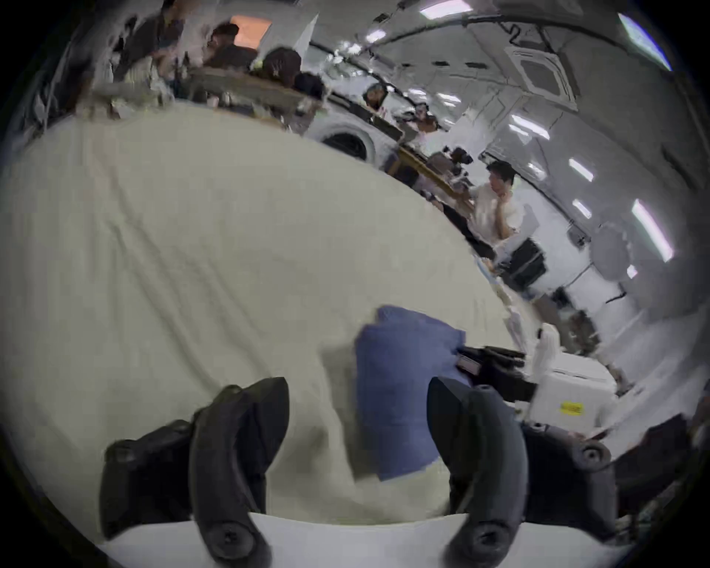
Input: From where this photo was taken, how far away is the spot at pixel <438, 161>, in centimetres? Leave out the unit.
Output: 173.3
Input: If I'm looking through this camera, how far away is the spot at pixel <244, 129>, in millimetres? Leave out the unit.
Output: 411
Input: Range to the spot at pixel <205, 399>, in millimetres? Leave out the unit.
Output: 96
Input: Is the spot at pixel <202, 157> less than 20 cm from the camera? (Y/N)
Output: N.
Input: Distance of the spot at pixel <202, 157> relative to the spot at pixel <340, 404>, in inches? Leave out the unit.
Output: 15.3
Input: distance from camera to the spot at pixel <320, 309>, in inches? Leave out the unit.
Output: 7.9
